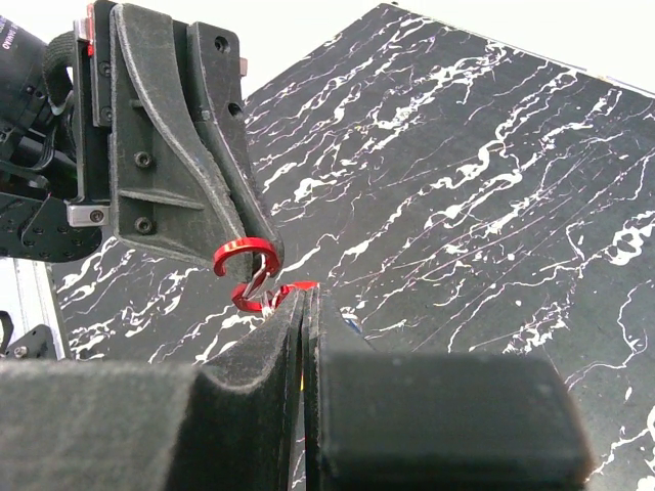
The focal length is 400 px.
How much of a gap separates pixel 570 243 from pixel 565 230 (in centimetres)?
1.6

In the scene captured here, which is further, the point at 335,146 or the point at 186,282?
the point at 335,146

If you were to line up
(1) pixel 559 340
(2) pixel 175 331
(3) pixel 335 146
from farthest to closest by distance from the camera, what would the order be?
(3) pixel 335 146, (2) pixel 175 331, (1) pixel 559 340

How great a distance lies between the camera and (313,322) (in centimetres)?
10.7

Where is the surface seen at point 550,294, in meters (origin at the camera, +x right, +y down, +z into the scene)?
(0.199, 0.040, 0.358)

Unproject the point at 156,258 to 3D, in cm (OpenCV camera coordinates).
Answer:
(-22.9, 1.2, 53.3)

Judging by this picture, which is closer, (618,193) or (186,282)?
(618,193)

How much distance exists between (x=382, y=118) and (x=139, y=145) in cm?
42.8

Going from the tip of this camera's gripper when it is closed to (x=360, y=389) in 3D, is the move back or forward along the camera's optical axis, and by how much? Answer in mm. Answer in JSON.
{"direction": "back", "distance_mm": 111}

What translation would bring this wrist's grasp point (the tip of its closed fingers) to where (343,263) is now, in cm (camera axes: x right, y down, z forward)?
(2.5, -0.1, 29.2)

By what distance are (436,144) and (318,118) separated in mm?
186

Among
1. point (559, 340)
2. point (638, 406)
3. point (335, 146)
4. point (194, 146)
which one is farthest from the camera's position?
point (335, 146)

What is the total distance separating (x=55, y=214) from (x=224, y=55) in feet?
0.506

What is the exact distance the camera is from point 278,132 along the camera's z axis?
0.599 m

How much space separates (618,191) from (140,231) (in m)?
0.429

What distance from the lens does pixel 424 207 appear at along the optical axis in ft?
1.475

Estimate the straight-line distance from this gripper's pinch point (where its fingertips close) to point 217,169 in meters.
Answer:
0.062

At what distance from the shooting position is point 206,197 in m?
0.159

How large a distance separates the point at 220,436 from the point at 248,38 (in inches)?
27.59

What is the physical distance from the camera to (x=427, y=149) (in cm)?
49.5

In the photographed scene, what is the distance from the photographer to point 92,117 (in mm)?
173

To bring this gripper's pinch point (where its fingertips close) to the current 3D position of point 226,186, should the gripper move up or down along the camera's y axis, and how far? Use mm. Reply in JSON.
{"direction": "up", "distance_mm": 41}

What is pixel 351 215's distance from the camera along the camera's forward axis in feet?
1.554

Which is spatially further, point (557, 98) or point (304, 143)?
point (304, 143)

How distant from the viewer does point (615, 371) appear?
0.312 metres

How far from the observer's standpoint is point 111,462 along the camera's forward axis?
28mm

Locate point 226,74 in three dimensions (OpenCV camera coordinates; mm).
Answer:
(-46, -80, 183)
